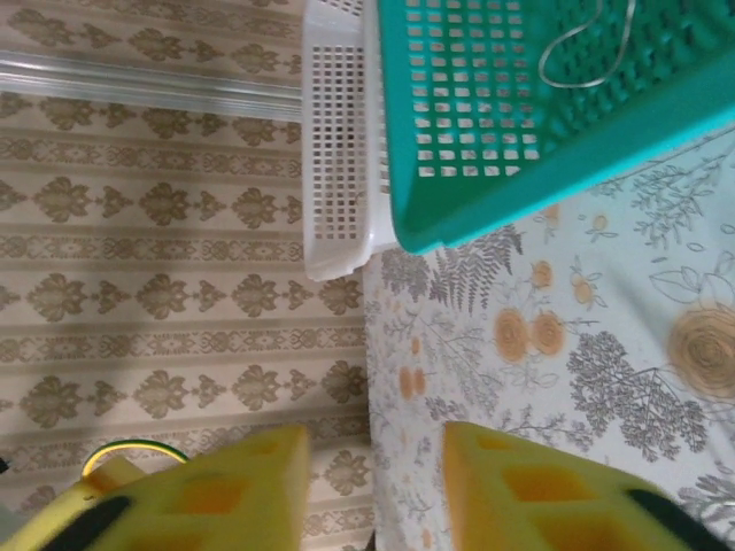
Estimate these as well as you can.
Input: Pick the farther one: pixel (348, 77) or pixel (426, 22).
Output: pixel (348, 77)
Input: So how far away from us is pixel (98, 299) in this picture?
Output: Its depth is about 635 mm.
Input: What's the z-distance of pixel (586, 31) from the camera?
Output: Approximately 257 mm.
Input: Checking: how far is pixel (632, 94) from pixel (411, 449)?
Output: 413 mm or so.
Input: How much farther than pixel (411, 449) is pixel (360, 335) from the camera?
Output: Pixel (360, 335) is 237 mm farther back.
